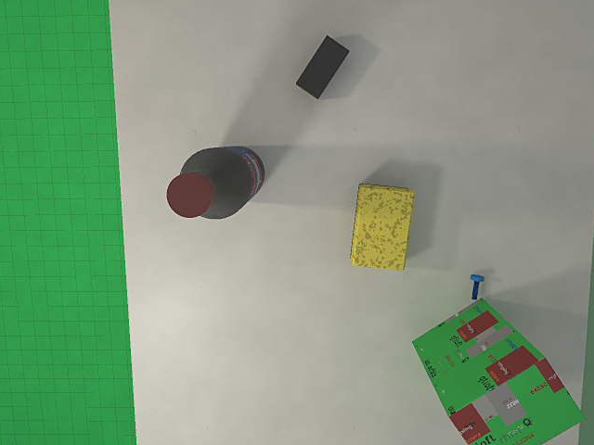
Which is nearer to us in this shot, the point at [512, 356] or the sponge at [381, 226]?
1) the sponge at [381, 226]
2) the point at [512, 356]
=> 2
Which is nearer to us in this shot, the box at [495, 380] or the point at [274, 101]?
1) the point at [274, 101]
2) the box at [495, 380]
=> 2
Which is nearer to us in this shot, the bottle at [216, 183] or the point at [561, 340]?
1) the point at [561, 340]
2) the bottle at [216, 183]
=> 2
Which is nearer to us in this shot, the point at [71, 35] or the block at [322, 67]?
1) the block at [322, 67]
2) the point at [71, 35]
=> 1
What distance is the point at [269, 331] from the camera at?
1) 13.3 cm
2) 28.5 cm
3) 131.1 cm
4) 61.1 cm
=> 4
Find the distance between the point at [373, 239] and the camera.
1) 215.4 cm
2) 28.4 cm
3) 109.6 cm
4) 55.7 cm
=> 4
Estimate the camera's range to the point at [407, 224].
1) 93.2 cm
2) 55.4 cm
3) 32.9 cm
=> 2
Using depth, how far is the bottle at [216, 183] from the box at [495, 380]?
1) 28.2 cm
2) 19.8 cm
3) 13.9 cm
=> 1
